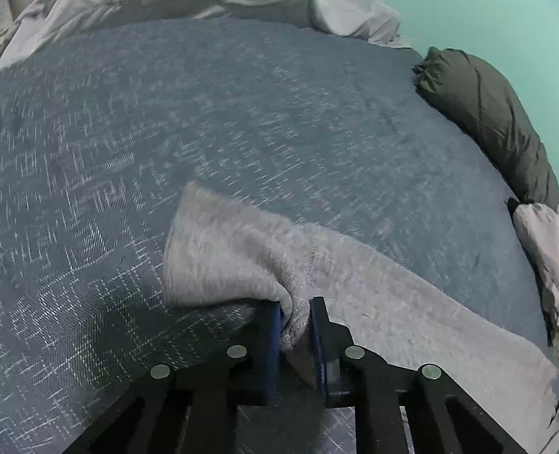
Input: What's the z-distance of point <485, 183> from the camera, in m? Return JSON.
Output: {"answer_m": 0.405}
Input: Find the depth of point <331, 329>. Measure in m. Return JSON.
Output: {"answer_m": 0.096}
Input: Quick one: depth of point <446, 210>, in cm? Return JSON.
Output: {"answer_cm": 26.4}
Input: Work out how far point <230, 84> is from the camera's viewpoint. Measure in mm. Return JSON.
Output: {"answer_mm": 207}
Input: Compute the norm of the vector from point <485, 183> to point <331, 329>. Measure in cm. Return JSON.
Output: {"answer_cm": 54.0}
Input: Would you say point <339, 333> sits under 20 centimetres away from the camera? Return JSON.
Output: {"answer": true}
